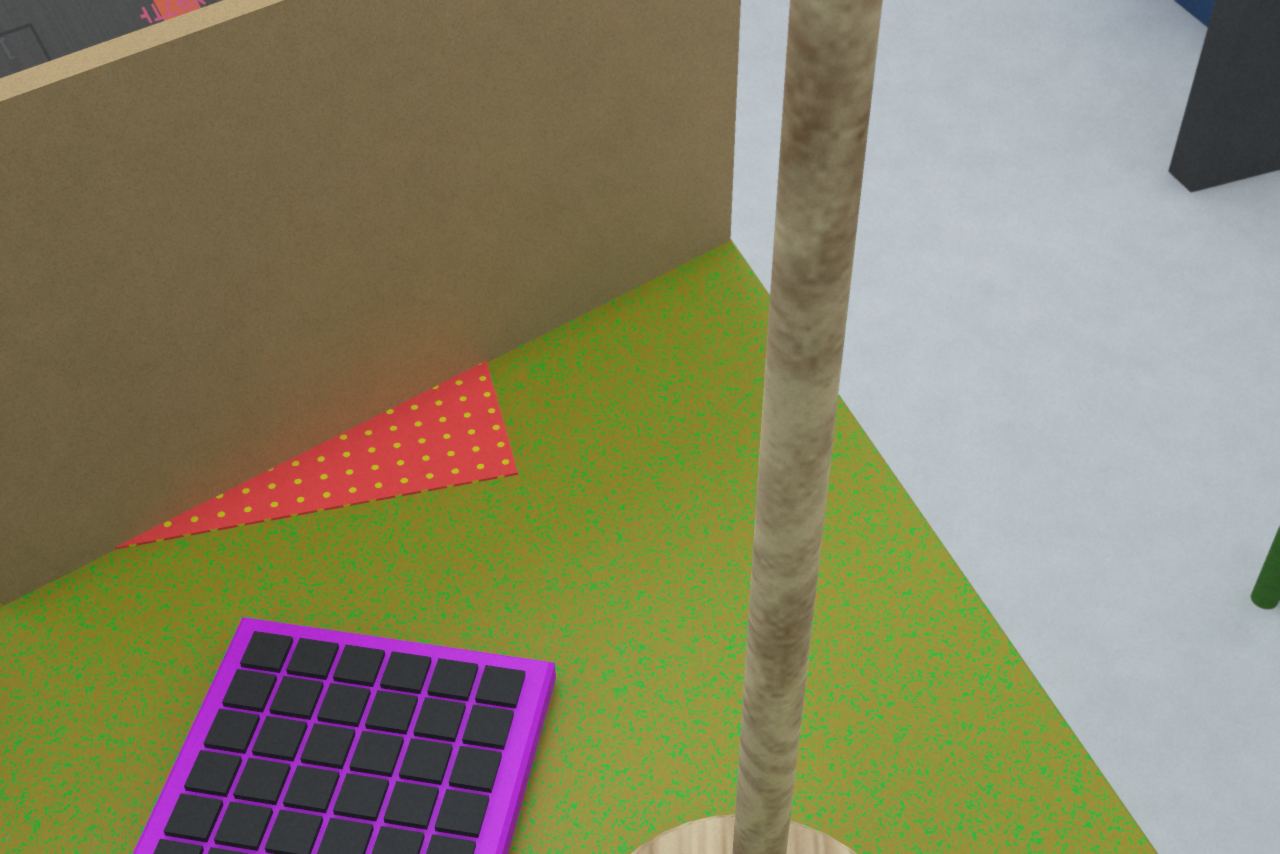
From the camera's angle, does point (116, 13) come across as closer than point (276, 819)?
No

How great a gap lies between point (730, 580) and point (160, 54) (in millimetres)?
307

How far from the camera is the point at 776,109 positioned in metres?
2.332

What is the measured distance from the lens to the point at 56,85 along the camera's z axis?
54.4cm

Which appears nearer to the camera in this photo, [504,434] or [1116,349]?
[504,434]

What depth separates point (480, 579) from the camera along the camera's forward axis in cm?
66.9

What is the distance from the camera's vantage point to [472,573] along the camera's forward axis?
0.671 m

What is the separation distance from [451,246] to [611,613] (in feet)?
0.598

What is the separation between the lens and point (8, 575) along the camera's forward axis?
0.652m

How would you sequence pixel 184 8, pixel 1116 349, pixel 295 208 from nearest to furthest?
1. pixel 295 208
2. pixel 184 8
3. pixel 1116 349

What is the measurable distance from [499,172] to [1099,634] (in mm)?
1122

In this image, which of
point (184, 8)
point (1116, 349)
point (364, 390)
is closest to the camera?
point (364, 390)

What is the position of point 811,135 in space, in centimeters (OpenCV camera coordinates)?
(3.2, -5.4, 29.1)

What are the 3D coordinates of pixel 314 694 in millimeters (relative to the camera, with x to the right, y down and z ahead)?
(-125, 103, 606)

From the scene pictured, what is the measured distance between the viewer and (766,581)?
38.2 centimetres

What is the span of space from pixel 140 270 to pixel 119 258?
0.011m

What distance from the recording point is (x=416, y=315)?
0.718 metres

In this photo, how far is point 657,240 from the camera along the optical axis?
79.7cm

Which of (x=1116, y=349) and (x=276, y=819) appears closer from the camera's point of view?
(x=276, y=819)

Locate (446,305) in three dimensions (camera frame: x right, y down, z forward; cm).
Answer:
(-8.9, -5.6, 72.7)

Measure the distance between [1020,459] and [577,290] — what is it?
1138mm

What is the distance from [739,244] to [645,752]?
1545 millimetres

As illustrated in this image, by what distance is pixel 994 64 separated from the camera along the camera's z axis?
2.417m
